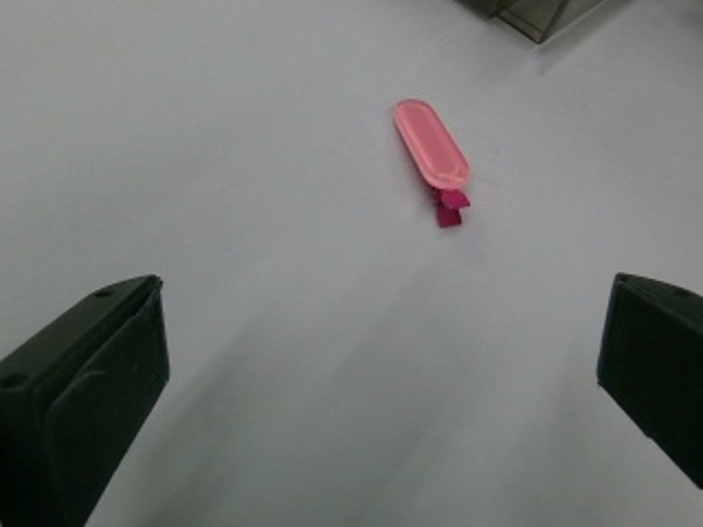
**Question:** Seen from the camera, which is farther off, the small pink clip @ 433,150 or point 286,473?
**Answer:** the small pink clip @ 433,150

